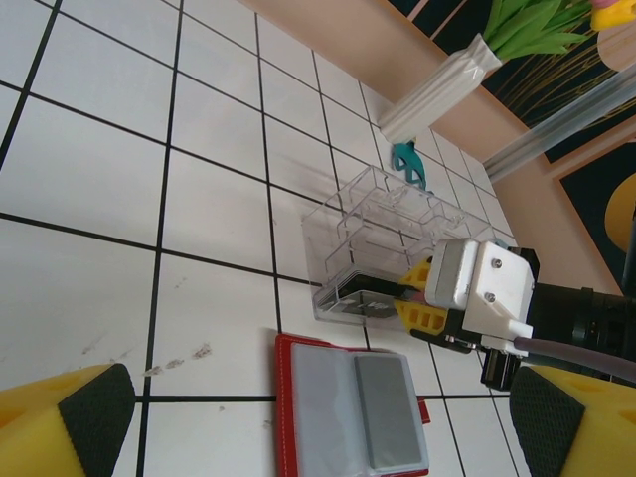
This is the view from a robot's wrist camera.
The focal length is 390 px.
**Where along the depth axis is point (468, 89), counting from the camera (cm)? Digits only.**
53.9

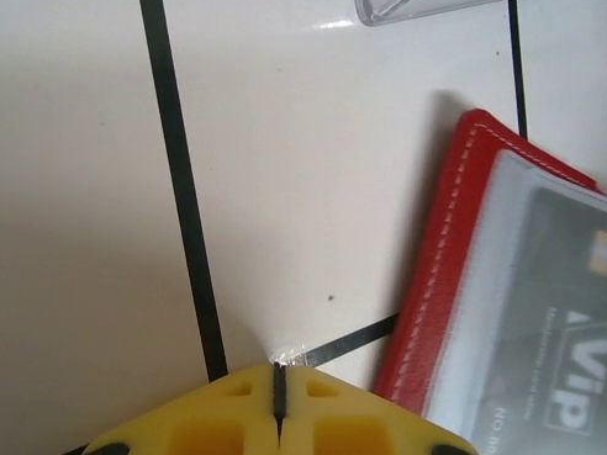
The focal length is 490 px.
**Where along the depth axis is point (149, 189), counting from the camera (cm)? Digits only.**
8.0

